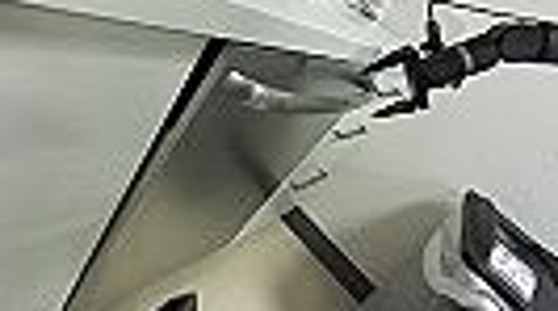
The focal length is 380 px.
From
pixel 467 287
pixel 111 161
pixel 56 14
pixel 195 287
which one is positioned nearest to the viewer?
pixel 56 14

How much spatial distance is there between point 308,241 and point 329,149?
21.90 inches

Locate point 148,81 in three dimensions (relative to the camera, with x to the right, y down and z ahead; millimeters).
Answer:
(-139, -79, 397)

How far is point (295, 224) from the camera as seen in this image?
1.66 meters

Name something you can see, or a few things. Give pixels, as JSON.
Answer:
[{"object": "dishwasher", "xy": [211, 187]}]

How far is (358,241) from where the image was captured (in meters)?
1.55

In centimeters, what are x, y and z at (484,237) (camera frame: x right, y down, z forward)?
(47.6, 19.0, 92.6)

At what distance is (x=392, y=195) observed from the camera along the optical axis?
146.1 cm

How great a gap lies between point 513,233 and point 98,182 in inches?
48.27

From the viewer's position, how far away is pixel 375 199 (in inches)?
58.79

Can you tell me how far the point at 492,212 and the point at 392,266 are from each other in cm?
54.7

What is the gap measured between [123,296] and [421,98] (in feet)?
2.57

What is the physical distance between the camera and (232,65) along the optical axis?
45.3cm

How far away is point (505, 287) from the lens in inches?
32.88

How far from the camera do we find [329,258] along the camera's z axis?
161.4 centimetres

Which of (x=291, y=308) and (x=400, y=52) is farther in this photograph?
(x=291, y=308)

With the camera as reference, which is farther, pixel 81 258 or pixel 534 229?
pixel 534 229

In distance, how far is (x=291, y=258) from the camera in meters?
1.58
